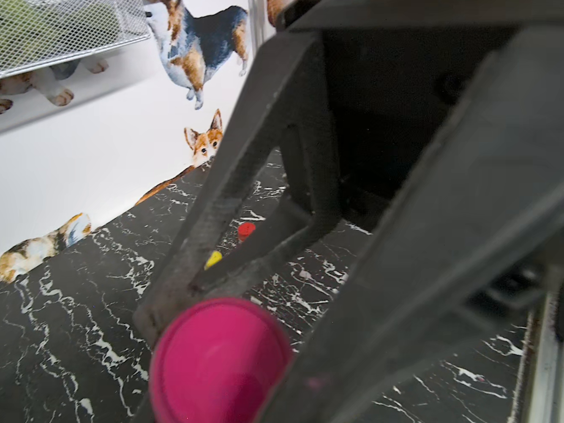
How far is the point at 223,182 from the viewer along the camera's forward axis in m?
0.07

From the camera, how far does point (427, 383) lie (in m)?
0.35

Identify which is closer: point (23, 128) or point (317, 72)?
point (317, 72)

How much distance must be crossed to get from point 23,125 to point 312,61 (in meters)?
0.64

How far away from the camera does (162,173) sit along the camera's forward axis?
73.5 centimetres

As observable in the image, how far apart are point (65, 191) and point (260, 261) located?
64.6cm

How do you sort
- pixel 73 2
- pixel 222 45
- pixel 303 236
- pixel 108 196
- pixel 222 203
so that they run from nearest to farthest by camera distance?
1. pixel 222 203
2. pixel 303 236
3. pixel 73 2
4. pixel 108 196
5. pixel 222 45

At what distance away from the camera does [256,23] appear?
0.85 m

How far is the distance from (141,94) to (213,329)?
2.358ft

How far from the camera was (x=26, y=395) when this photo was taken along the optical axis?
313 millimetres

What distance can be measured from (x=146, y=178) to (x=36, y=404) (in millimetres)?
505

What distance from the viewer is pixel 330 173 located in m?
0.10

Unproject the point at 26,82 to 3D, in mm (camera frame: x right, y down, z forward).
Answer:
(-476, -227, 449)

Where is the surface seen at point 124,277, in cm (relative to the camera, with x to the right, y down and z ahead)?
(-28.4, 11.2, 46.4)

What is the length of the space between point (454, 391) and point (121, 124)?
724mm

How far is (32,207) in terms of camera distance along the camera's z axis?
1.629ft

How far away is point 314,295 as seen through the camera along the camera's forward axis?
17.40 inches

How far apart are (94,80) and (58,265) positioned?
371 millimetres

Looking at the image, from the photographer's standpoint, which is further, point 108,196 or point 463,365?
point 108,196

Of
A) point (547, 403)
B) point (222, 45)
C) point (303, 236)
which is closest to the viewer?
point (303, 236)

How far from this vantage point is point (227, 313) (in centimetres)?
6.7

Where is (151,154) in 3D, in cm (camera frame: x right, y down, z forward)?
(-34.6, -14.0, 69.4)
